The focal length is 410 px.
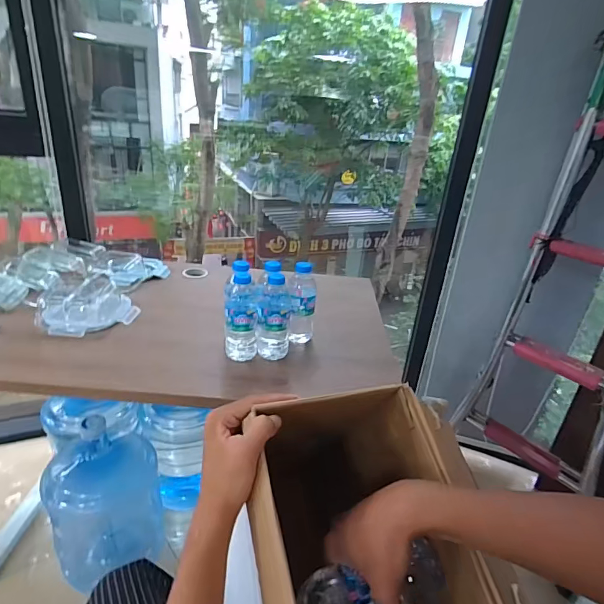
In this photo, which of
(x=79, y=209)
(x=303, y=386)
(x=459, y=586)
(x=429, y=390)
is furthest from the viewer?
(x=429, y=390)

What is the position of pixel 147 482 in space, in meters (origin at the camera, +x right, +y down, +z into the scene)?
(-0.397, 0.464, 1.063)

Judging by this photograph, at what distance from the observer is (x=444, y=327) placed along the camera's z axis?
4.442 feet

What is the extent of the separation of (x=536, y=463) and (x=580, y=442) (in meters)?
0.207

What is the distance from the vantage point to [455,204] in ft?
4.062

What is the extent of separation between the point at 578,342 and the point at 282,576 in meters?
1.296

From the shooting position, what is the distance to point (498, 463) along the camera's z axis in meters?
1.516

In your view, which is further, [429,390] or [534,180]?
[429,390]

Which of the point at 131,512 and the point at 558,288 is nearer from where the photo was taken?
the point at 131,512

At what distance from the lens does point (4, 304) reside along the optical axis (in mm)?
871

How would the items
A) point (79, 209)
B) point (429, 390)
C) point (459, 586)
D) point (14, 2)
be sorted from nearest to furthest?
1. point (459, 586)
2. point (14, 2)
3. point (79, 209)
4. point (429, 390)

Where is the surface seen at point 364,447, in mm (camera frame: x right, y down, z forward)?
(81, 190, 539)

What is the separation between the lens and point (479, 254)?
3.918 feet

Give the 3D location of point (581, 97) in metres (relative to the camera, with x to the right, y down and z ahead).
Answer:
(0.628, -0.459, 0.931)

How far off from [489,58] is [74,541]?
1.598 metres

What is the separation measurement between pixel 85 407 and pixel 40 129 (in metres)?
0.773

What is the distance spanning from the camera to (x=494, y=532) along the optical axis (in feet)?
1.090

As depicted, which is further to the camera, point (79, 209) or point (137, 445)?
point (79, 209)

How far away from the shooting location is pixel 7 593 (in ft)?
3.499

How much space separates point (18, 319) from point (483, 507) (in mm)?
910

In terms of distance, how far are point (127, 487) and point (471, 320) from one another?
106.4cm

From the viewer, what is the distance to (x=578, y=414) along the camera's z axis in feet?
3.964

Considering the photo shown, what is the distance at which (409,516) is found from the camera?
0.345 meters
